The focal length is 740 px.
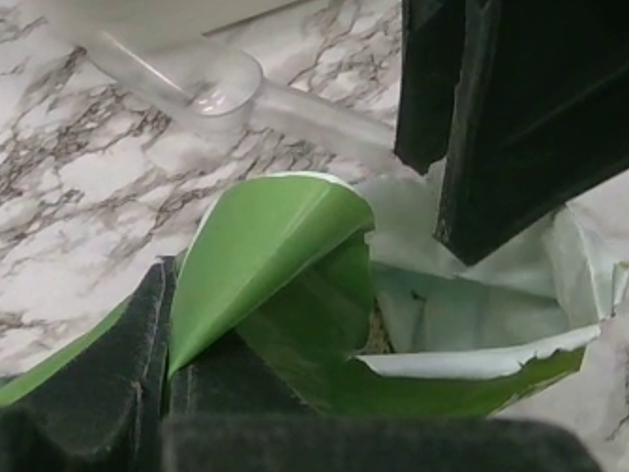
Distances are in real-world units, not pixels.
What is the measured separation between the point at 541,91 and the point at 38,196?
1.168 ft

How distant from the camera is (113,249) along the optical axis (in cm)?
43.6

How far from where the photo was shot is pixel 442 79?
0.249 meters

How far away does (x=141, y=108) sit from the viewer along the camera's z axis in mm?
493

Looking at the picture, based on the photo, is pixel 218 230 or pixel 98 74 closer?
pixel 218 230

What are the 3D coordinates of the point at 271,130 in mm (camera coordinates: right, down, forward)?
(-29, -69, 480)

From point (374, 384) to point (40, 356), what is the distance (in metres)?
0.296

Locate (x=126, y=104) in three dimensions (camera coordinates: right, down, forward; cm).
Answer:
(-13.0, -9.1, 49.5)

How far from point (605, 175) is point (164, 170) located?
31.8cm

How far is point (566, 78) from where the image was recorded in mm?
185

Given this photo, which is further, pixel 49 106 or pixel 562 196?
pixel 49 106

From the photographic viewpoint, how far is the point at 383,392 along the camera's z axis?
0.162 meters

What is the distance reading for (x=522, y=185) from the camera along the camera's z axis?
7.96 inches

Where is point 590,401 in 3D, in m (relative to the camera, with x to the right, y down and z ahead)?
(0.135, 0.081, 0.390)

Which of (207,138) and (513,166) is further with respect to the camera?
(207,138)

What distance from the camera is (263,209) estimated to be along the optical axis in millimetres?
106

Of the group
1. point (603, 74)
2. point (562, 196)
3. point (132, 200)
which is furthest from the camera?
point (132, 200)

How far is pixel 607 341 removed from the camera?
1.333ft

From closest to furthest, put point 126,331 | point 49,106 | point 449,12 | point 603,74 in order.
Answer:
point 126,331 < point 603,74 < point 449,12 < point 49,106

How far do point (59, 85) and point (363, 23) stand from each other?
223mm

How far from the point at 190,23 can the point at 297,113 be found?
12.0 centimetres

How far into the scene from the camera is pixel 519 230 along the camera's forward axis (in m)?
0.211

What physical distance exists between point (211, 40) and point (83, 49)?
0.335ft
